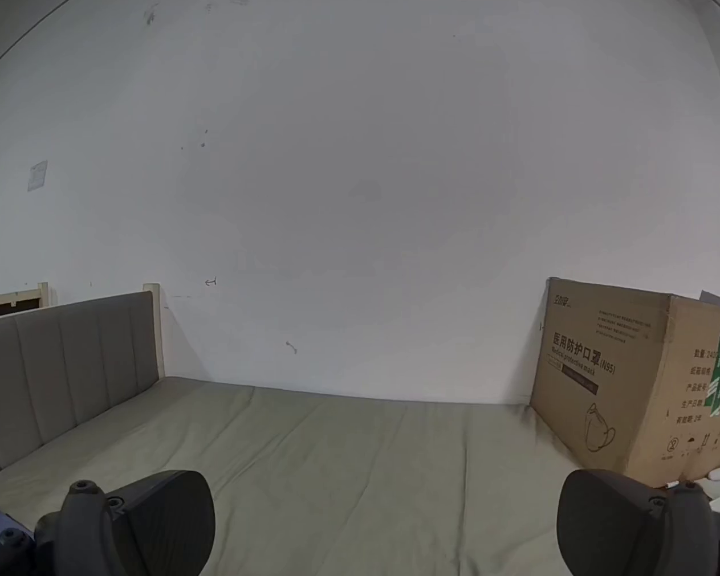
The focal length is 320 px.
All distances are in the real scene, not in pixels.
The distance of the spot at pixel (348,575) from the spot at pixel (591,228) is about 133.4 cm.
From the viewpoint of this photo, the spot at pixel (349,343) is 113.7 cm away.
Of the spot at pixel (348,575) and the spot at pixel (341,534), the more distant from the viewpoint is the spot at pixel (341,534).
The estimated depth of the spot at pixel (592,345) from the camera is 74.5 cm.
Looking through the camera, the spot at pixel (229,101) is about 111.6 cm away.
